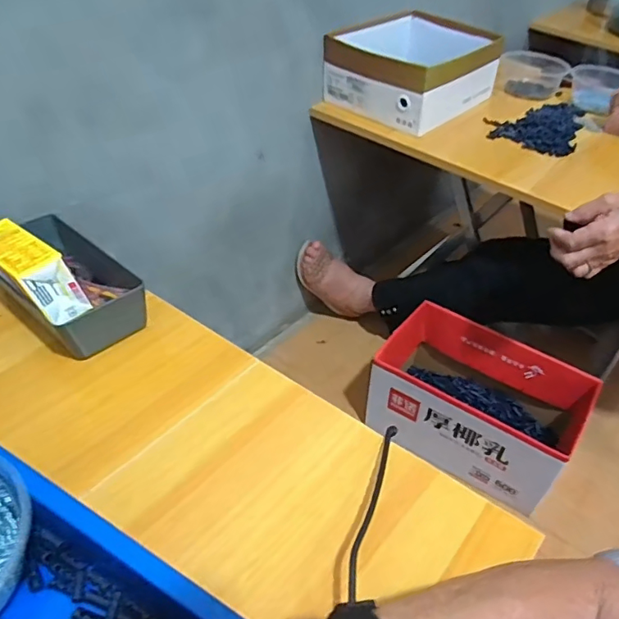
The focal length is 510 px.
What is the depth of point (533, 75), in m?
1.08
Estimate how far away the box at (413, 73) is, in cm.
96.6
